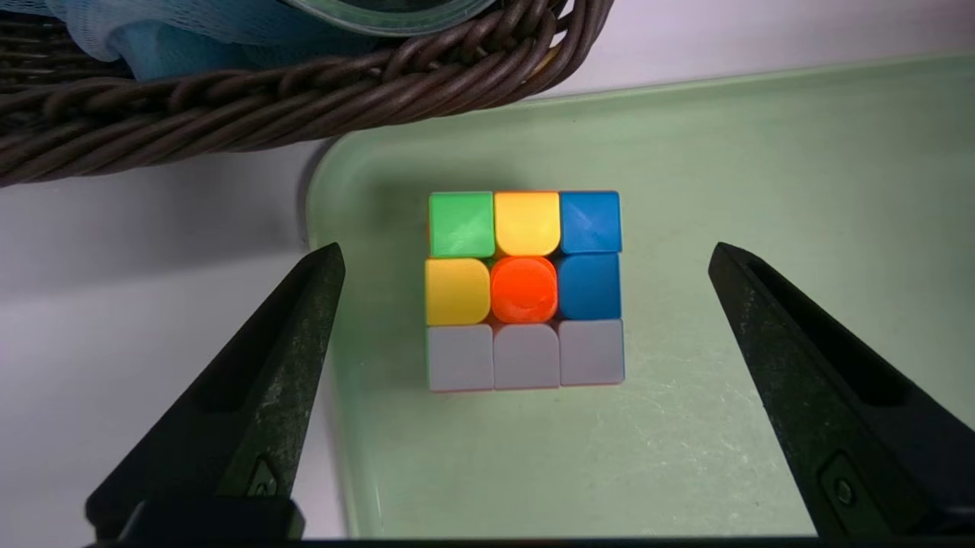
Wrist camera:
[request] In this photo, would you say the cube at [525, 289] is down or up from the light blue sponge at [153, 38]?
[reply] down
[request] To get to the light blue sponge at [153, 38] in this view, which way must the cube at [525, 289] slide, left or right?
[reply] left
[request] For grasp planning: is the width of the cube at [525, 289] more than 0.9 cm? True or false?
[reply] true
